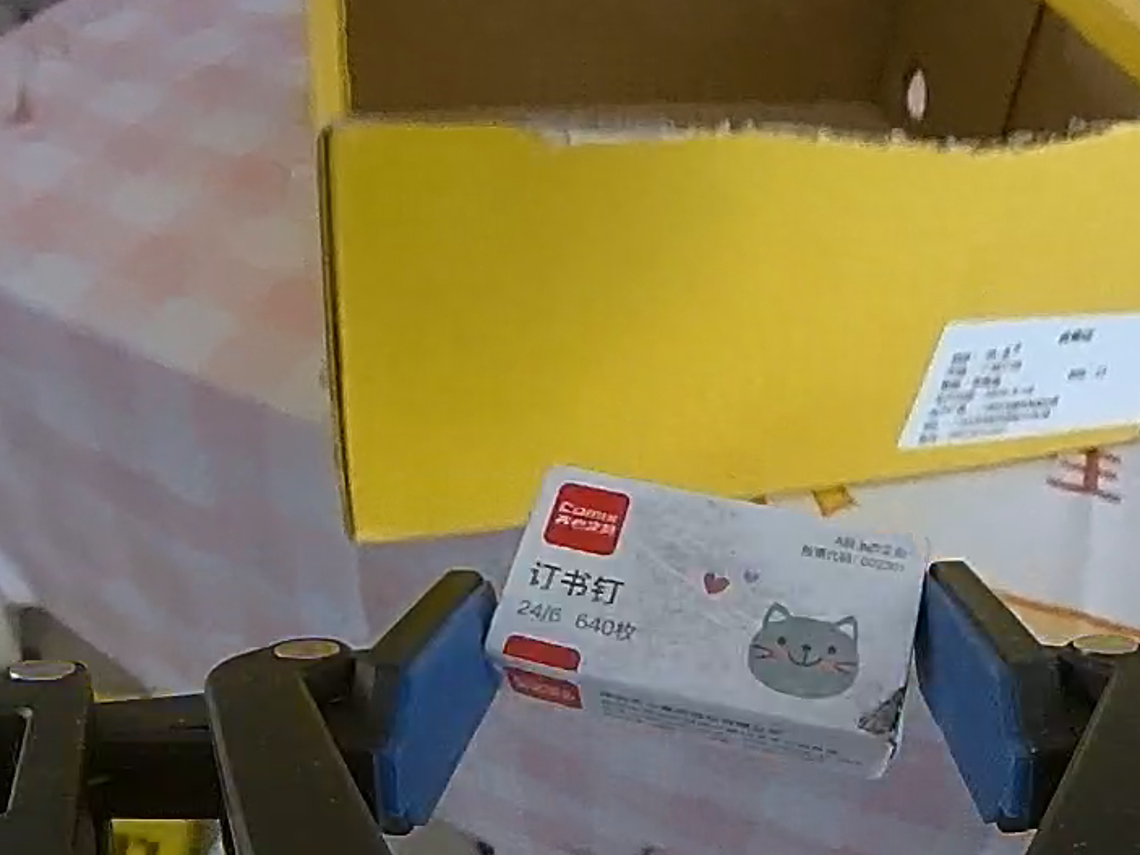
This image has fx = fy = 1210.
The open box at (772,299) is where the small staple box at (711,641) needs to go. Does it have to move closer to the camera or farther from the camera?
farther
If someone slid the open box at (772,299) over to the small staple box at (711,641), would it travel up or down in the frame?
down
